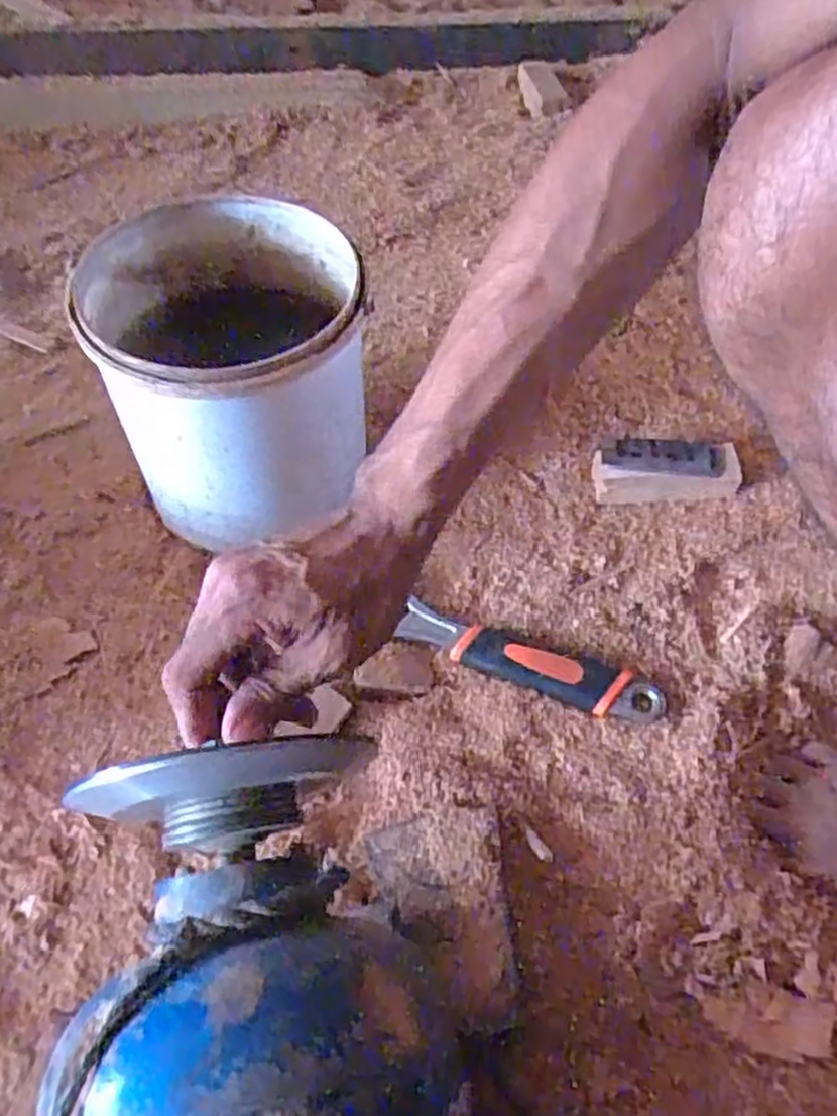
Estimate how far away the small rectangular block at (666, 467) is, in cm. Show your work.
Edges: (591, 473), (740, 464)
True size ≈ 11.8 cm
Apparent size = sqrt((740 - 591)^2 + (473 - 464)^2) = 149 px
Focal length ≈ 770 px
Depth = focal length * true size / apparent size = 770 * 11.8 / 149 = 61.0 cm
